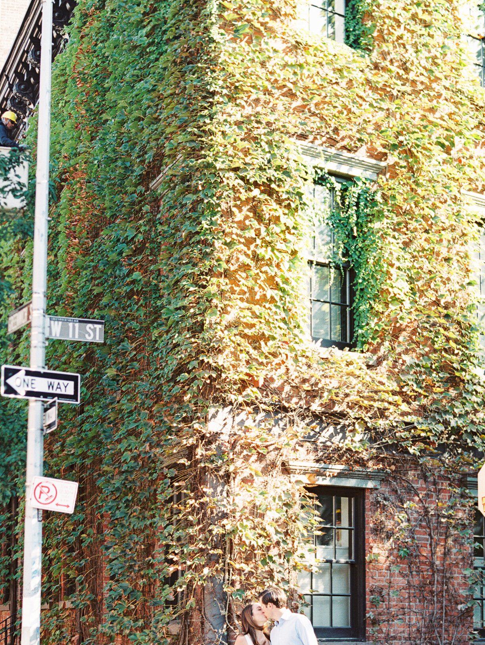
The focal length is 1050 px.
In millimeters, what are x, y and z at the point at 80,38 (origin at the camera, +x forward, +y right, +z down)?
(18109, -2789, -4882)

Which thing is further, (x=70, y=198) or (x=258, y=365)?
(x=70, y=198)

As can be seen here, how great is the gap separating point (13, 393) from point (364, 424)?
15.4 ft

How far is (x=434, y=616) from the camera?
1370 cm

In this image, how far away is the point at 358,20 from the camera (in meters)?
15.2

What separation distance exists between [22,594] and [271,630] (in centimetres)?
435

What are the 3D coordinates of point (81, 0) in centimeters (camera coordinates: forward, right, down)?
(1806, -277, -550)

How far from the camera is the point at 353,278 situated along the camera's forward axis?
47.9 ft

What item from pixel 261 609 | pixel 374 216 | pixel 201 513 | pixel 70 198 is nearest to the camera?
pixel 261 609

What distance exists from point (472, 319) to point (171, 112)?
517 cm

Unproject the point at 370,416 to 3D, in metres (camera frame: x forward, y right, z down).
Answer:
(13.70, 1.68, 1.23)

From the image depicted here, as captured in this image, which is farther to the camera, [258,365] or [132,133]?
[132,133]

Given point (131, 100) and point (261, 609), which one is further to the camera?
point (131, 100)

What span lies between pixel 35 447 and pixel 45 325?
143 cm

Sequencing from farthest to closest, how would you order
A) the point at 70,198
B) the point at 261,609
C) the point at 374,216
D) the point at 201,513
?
the point at 70,198
the point at 374,216
the point at 201,513
the point at 261,609

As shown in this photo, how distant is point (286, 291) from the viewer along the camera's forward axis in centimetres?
1324

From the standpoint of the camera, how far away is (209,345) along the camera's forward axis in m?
12.6

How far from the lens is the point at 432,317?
1457cm

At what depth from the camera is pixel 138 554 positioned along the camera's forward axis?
13.6 metres

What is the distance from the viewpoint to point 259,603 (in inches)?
352

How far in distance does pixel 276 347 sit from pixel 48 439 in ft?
17.8

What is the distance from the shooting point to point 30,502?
37.8 ft

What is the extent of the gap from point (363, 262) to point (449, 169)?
1.98 m
